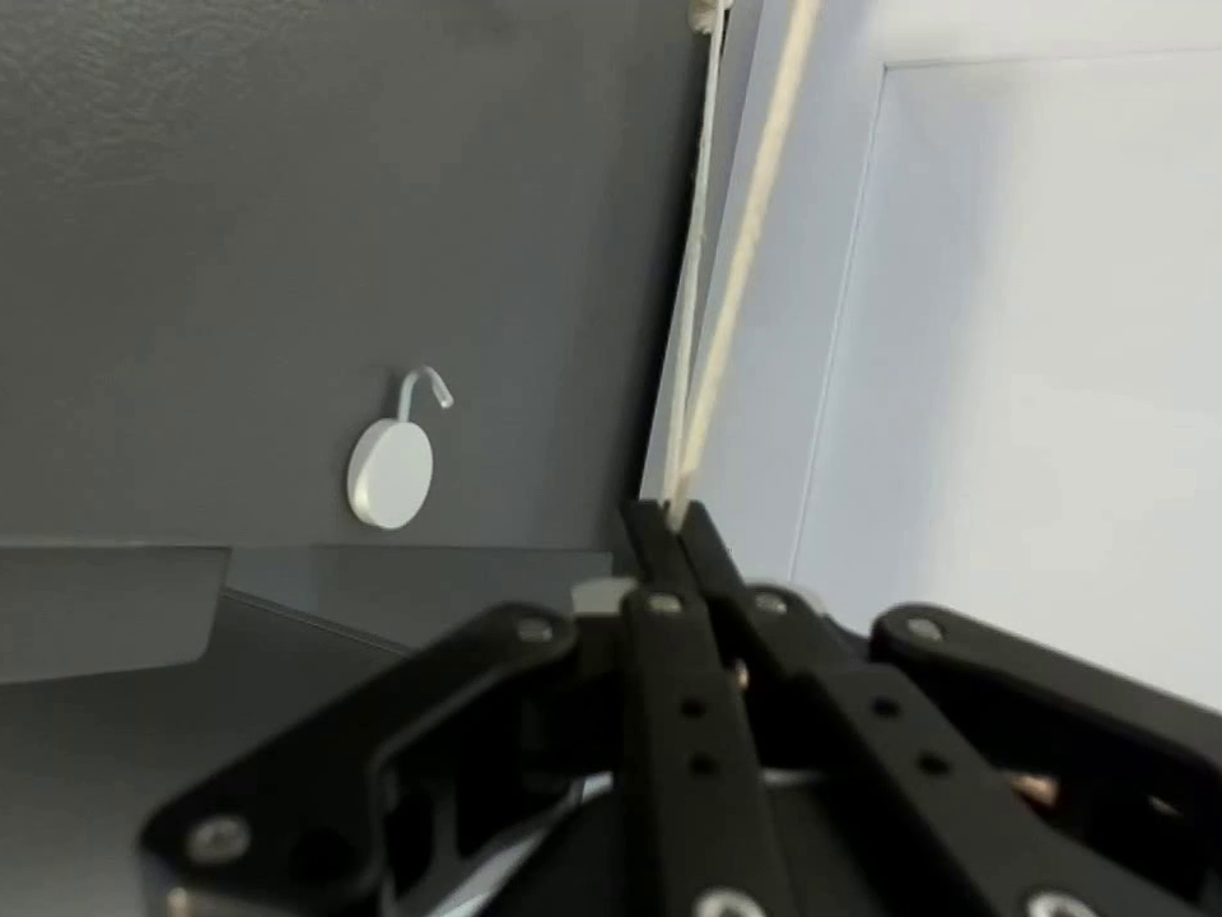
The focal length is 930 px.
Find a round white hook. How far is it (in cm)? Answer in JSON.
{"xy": [391, 474], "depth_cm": 28.8}
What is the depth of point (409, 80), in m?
0.269
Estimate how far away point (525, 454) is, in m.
0.368
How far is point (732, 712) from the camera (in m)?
0.097
